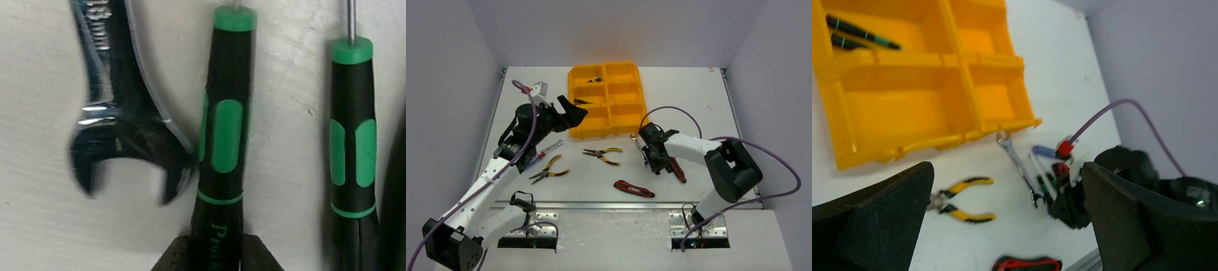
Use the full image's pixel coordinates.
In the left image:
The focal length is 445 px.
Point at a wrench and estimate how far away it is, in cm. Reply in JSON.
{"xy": [104, 71], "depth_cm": 10.7}
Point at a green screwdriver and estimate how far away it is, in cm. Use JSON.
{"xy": [221, 156], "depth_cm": 11.4}
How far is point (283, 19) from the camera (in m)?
0.106
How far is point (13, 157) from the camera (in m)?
0.122
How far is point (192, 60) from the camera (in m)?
0.110
